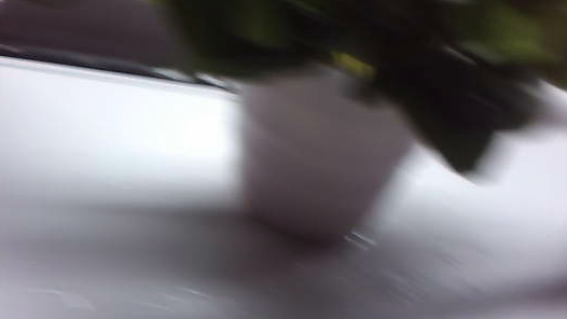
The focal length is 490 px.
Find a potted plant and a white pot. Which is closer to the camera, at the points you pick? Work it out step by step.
Potted plant: at (436, 17), depth ≈ 18.0 cm
White pot: at (322, 151), depth ≈ 29.9 cm
Depths: 18.0 < 29.9
Closer to the camera: potted plant
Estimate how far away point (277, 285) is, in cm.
30.6
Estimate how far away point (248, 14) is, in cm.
19.0
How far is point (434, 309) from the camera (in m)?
0.32
